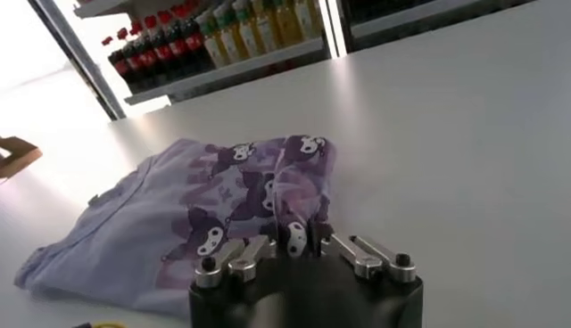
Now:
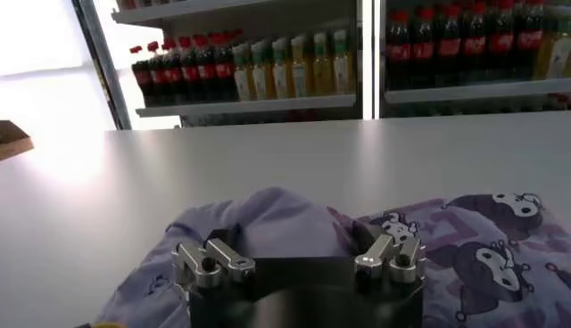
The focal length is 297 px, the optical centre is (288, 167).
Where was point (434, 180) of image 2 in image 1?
[359, 102]
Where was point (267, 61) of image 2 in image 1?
[232, 24]
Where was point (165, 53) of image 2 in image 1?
[135, 38]
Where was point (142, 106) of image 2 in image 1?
[129, 94]
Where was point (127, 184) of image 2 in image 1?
[128, 161]
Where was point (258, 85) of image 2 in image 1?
[229, 49]
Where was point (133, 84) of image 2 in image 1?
[115, 75]
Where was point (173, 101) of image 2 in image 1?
[155, 83]
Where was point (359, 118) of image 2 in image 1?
[329, 58]
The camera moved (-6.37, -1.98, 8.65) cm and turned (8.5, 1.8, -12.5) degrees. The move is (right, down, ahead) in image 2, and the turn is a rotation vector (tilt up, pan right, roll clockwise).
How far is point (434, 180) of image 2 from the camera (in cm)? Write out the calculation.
In image 1: (359, 102)
Lens distortion: small
Corrected for the turn = (359, 102) rotated by (-8.5, -1.8, 12.5) degrees = (355, 162)
Shift in x = 355 - 434 = -79 px
Pixels from centre = 355 - 288 = 67 px
Depth = (focal length * move right - pixels from centre * move ahead) / shift = (297 * (-6.37) - 67 * 8.65) / (-79) = (-1891.89 - 579.55) / (-79) = -2471.44 / (-79) = 31.3 cm
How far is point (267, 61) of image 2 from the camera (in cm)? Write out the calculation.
In image 1: (232, 24)
Lens distortion: small
Corrected for the turn = (232, 24) rotated by (-8.5, -1.8, 12.5) degrees = (252, 65)
Shift in x = 252 - 267 = -15 px
Pixels from centre = 252 - 288 = -36 px
Depth = (focal length * move right - pixels from centre * move ahead) / shift = (297 * (-6.37) - (-36) * 8.65) / (-15) = (-1891.89 - (-311.4)) / (-15) = -1580.49 / (-15) = 105.4 cm
